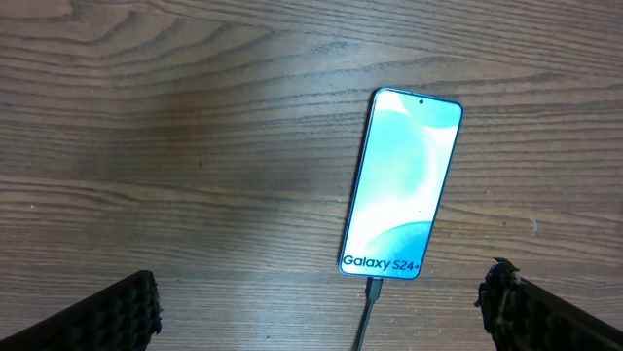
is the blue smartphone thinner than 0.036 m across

no

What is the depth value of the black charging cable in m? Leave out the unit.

0.285

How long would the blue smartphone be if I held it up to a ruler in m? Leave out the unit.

0.156

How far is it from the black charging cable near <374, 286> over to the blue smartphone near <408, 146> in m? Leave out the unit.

0.129

